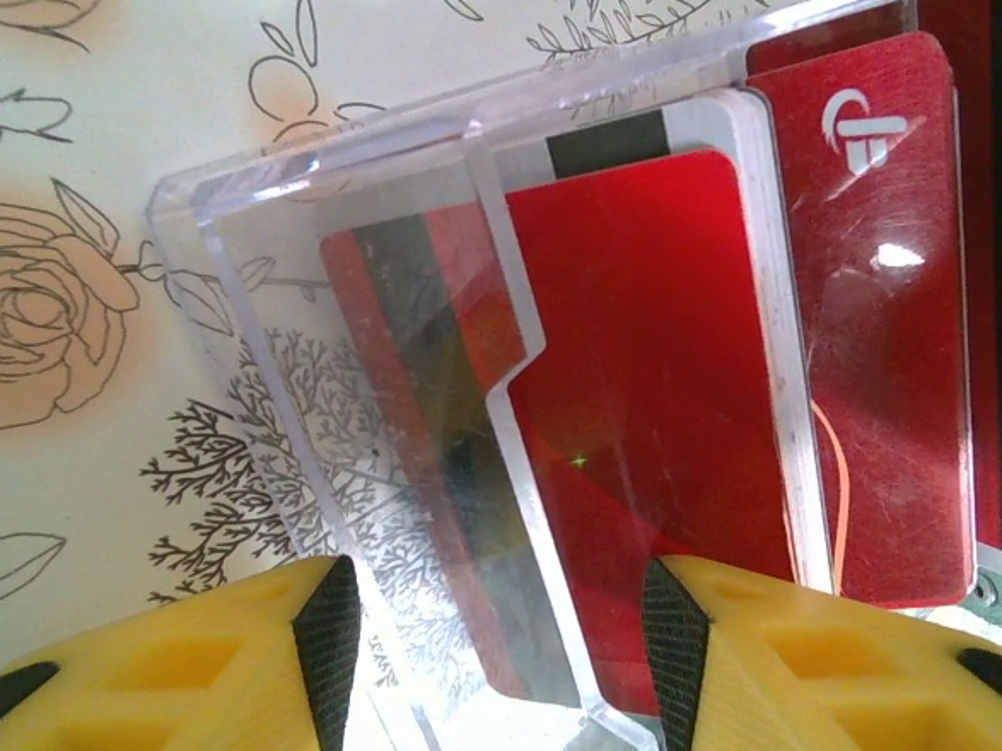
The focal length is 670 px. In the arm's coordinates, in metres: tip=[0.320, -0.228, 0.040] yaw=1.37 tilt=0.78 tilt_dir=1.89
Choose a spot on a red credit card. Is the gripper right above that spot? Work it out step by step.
Red credit card: pixel (864, 115)
Where the gripper would land: (416, 540)
Gap right in the image ≈ 0.029 m
Gap up in the image ≈ 0.062 m
Image right, in the arm's axes = (cos(yaw), sin(yaw)) = (cos(1.37), sin(1.37)) = (0.199, 0.980)
Image up, in the arm's axes = (-sin(yaw), cos(yaw)) = (-0.980, 0.199)
Move = gap right × image right + gap up × image up = 0.029 × (0.199, 0.980) + 0.062 × (-0.980, 0.199) = (-0.055, 0.041) m
New position = tip + move = (0.320, -0.228) + (-0.055, 0.041) = (0.265, -0.187) m
Distance to move = √((-0.055)² + 0.041²) = 0.069 m
Lined up (within 0.02 m)? 0.069 ≥ 0.02, so no
